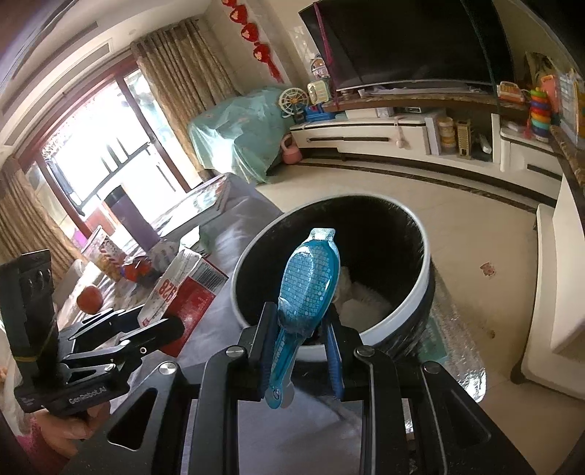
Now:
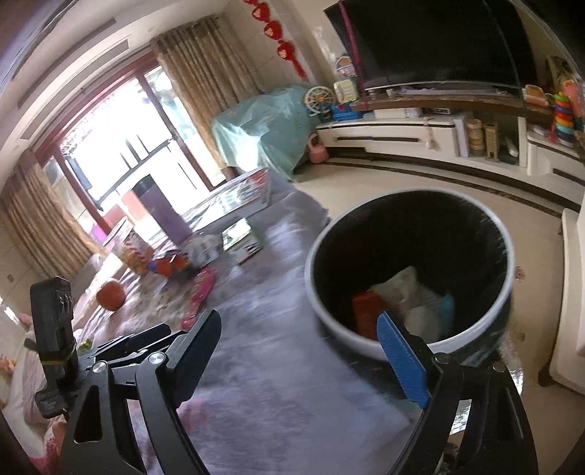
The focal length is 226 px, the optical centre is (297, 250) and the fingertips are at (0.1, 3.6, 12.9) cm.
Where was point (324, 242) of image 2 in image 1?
[254, 248]
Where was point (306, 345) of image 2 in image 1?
[229, 339]
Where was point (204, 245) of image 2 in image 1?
[165, 252]
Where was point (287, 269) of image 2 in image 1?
[224, 273]
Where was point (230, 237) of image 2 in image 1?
[184, 244]
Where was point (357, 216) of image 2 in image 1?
[290, 222]
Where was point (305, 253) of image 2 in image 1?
[238, 259]
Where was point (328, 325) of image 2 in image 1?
[239, 321]
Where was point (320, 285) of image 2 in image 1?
[246, 288]
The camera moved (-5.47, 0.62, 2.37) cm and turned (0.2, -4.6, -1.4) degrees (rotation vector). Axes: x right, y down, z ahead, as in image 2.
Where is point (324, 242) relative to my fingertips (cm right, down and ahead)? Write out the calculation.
Match in image 1: (254, 248)
Lens distortion: small
Without the rotation = (254, 248) rotated by (-0.2, 4.6, 1.4) degrees = (273, 248)
Shift in x = 273 − 324 = -51 px
Pixels from centre = 273 − 297 = -24 px
Depth = (focal length × move right − pixels from centre × move ahead) ÷ shift = (226 × (-5.47) − (-24) × 2.37) ÷ (-51) = (-1236.22 − (-56.88)) ÷ (-51) = -1179.34 ÷ (-51) = 23.1 cm
Right of the camera = (x − centre x) × depth ÷ focal length = (324 − 297) × 23.1 ÷ 226 = 2.8 cm
Down from the camera = (y − centre y) × depth ÷ focal length = (242 − 250) × 23.1 ÷ 226 = -0.8 cm
Offset = (right, down, depth) − fingertips = (2.8, -0.8, 23.1) − (0.1, 3.6, 12.9) = (2.7, -4.4, 10.2) cm
Between the fingers? no
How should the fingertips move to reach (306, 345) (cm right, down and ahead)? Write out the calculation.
Match in image 1: (229, 339)
Lens distortion: too large to triangulate
Estimated depth ≈ 16.8 cm
Right of the camera ≈ 0.7 cm
Down from the camera ≈ 7.6 cm
Offset = (right, down, depth) − fingertips = (0.7, 7.6, 16.8) − (0.1, 3.6, 12.9) = (0.6, 4.0, 3.9) cm
Between the fingers? no
